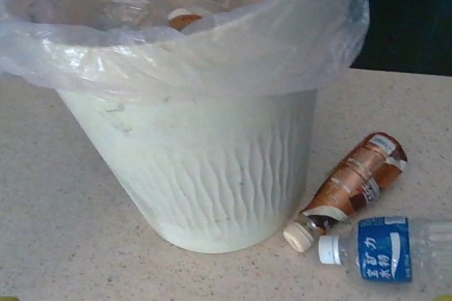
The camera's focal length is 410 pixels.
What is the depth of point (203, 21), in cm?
23.5
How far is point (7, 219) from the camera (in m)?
0.55
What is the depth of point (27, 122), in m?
0.68
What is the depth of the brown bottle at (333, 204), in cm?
46.3
